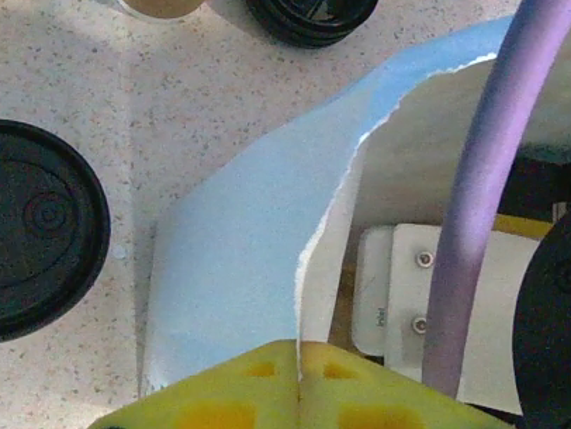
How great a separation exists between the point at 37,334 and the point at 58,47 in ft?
0.545

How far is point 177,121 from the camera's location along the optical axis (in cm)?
34.1

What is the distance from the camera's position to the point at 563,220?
102 mm

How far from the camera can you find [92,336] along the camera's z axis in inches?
12.14

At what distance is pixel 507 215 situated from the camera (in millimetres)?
221

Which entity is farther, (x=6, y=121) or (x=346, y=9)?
(x=346, y=9)

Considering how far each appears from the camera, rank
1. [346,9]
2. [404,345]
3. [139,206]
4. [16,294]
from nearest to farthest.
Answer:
[404,345] < [16,294] < [139,206] < [346,9]

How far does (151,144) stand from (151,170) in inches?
0.66

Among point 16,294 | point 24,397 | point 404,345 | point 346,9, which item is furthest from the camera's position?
point 346,9

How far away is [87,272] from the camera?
8.81 inches

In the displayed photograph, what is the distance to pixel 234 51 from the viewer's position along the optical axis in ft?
1.182

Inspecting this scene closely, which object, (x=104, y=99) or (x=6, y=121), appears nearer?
(x=6, y=121)

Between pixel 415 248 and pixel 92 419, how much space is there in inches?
8.54

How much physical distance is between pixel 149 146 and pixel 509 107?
0.277m

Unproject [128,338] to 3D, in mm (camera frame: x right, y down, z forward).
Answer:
(-88, 69, 315)

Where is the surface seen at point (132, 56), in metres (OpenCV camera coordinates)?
(-0.096, -0.099, 0.337)

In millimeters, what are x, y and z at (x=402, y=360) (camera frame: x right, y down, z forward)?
(36, 44, 169)

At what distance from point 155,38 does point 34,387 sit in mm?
215

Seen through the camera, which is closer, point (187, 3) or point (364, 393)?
point (364, 393)

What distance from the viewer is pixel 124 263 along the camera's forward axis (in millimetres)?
320

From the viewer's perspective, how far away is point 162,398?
0.073 m

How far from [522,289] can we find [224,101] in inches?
10.74

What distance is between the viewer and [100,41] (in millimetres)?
332
